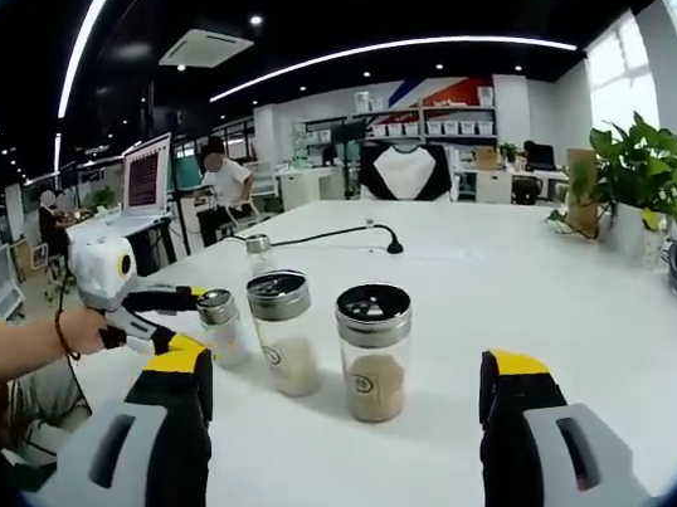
the spot at pixel column 364, row 44 z distance from camera = 2.9 m
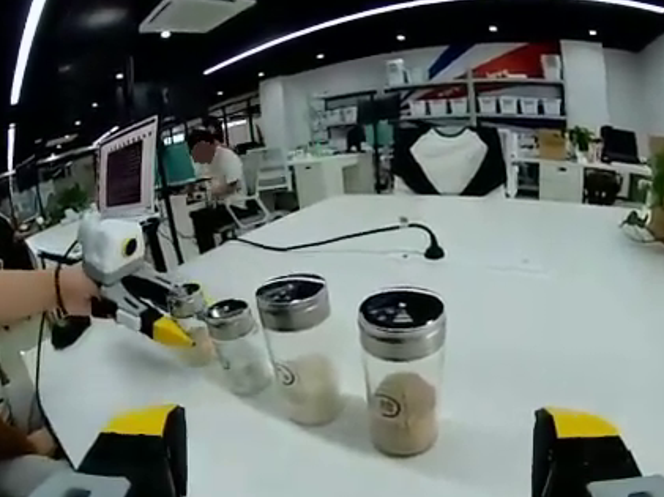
the spot at pixel column 376, row 169 z distance from camera = 4.2 m
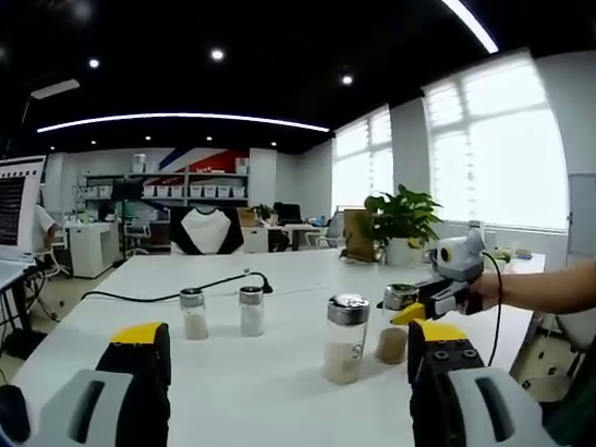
the spot at pixel column 280, row 226 z distance from camera = 3.2 m
